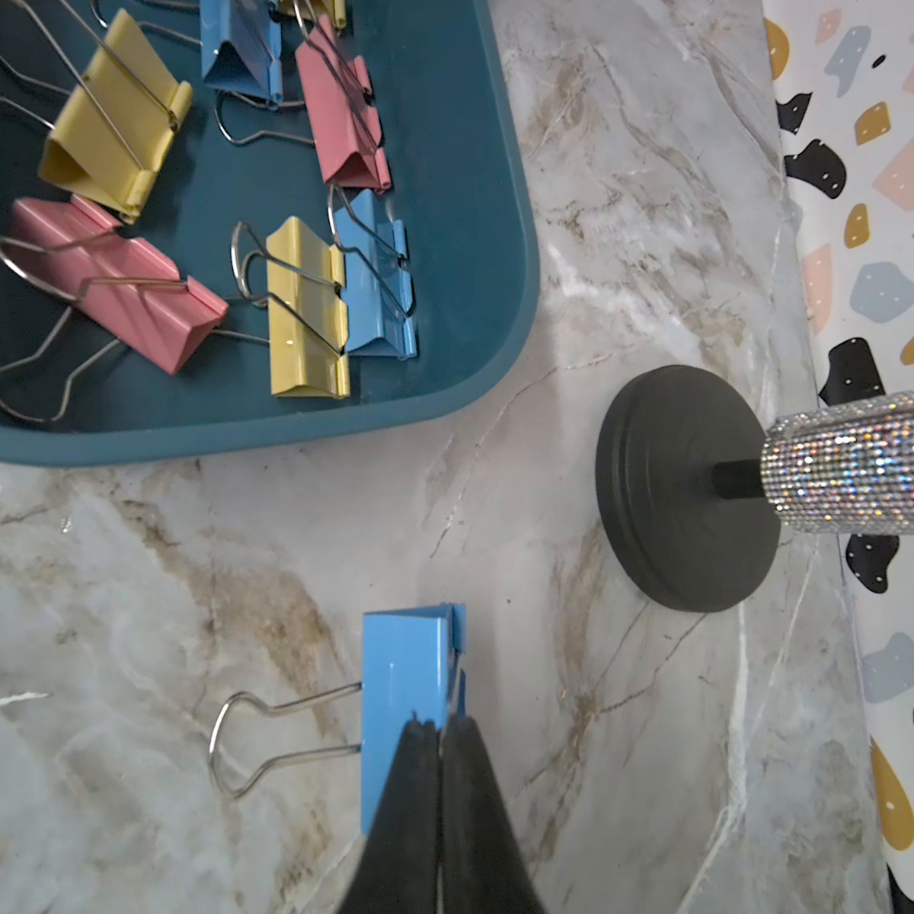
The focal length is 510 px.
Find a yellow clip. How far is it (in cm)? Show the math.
Location: (308, 366)
Edges: (268, 309), (345, 307)
Size in the image = √((345 - 268)² + (309 - 307)²) = 77 px
True size ≈ 2.7 cm
Distance = focal length · true size / size in the image = 510 · 2.7 / 77 = 17.9 cm
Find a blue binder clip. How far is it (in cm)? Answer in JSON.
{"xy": [369, 239], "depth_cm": 18.2}
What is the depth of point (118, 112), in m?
0.15
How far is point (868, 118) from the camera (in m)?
0.34
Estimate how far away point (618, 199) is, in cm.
27.3
